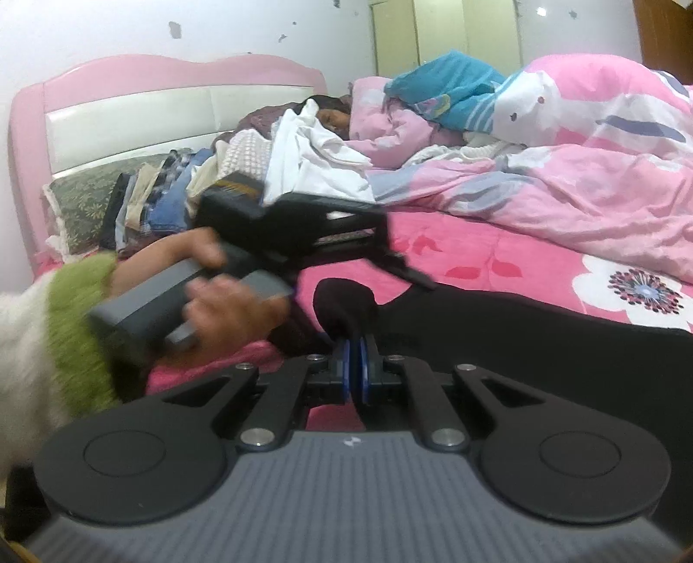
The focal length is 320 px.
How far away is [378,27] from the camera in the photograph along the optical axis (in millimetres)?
1910

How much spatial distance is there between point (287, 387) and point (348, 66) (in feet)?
7.09

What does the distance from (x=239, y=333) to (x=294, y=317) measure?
0.06 meters

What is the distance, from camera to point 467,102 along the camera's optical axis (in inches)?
31.02

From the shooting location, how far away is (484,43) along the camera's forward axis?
5.391ft

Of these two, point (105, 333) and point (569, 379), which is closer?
point (105, 333)

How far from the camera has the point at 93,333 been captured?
140 millimetres

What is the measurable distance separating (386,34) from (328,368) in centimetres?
248.0

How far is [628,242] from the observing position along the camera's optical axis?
0.39 m

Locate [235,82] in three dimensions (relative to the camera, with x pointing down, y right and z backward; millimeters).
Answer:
(-757, -485, -1129)

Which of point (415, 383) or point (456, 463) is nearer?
point (456, 463)

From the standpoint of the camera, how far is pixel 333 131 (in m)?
1.11

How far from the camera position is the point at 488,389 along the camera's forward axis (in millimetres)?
76

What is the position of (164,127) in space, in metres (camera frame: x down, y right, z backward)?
(-0.470, -0.642, -0.900)

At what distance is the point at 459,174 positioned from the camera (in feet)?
2.28

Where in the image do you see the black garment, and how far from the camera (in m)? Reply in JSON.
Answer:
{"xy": [519, 346], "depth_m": 0.263}

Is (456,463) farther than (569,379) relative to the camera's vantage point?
No

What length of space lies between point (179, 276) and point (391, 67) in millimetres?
2346
